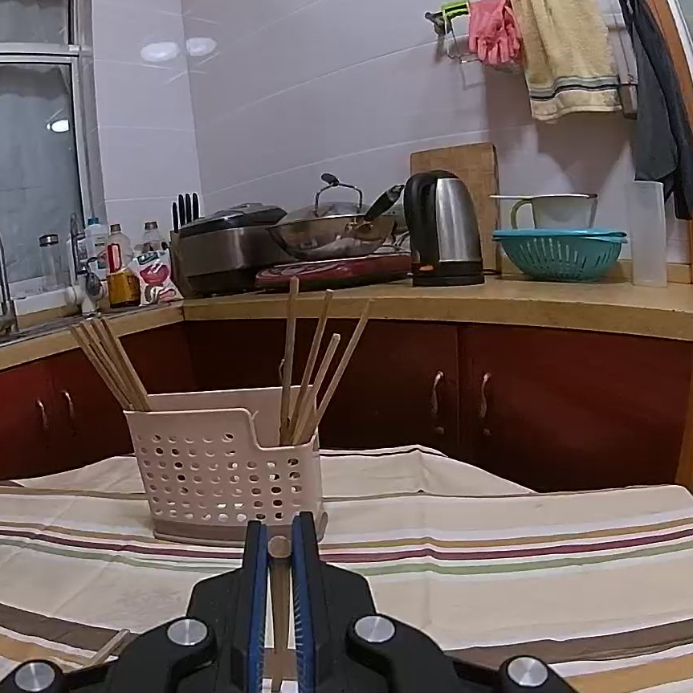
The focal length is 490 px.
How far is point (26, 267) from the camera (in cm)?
154.1
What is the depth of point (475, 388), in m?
0.732
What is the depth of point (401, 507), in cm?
50.7
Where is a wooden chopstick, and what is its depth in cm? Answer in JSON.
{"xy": [356, 332], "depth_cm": 42.7}
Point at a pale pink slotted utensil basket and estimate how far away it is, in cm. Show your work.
Location: (214, 463)
Endpoints: (218, 391), (233, 542)
Size in pixels = √((233 − 218)² + (542 − 391)²) = 152 px
True size ≈ 15.5 cm
Depth = focal length × true size / size in pixels = 490 × 15.5 / 152 = 50.0 cm
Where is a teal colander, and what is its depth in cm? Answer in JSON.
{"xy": [544, 253], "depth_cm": 83.5}
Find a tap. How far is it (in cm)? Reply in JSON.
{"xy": [4, 321], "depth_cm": 124.8}
